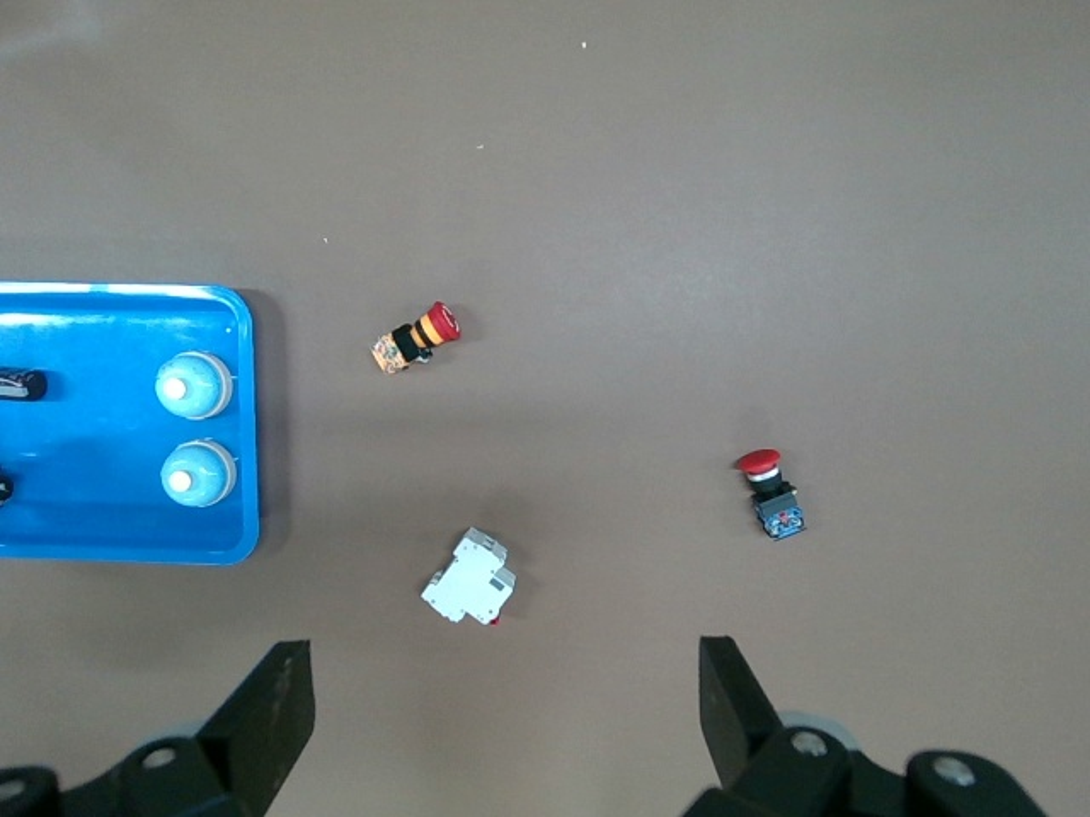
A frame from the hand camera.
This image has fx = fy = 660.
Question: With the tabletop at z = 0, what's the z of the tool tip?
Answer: I'd estimate 0.463 m.

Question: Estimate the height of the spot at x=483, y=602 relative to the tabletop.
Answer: Its height is 0.036 m.

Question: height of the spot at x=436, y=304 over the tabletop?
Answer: It's 0.021 m up.

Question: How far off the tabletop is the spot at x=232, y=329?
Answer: Its height is 0.000 m.

